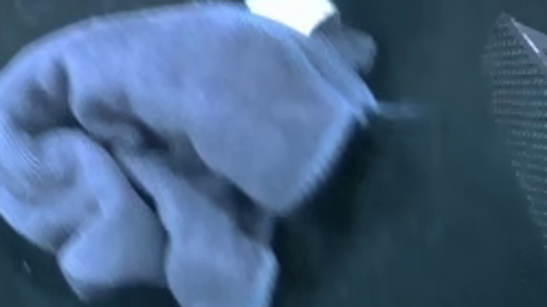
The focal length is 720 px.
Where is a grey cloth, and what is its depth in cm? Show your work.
Pixel: (154, 163)
Endpoints: (116, 287), (214, 1)
Span in pixels = sqrt((214 - 116)**2 + (287 - 1)**2) = 302 px
Actual span ~ 10.2 cm
Distance = focal length * actual span / span in pixels = 720 * 10.2 / 302 = 24.3 cm
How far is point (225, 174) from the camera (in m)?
0.23
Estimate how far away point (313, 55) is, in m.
0.25
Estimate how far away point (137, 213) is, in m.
0.24
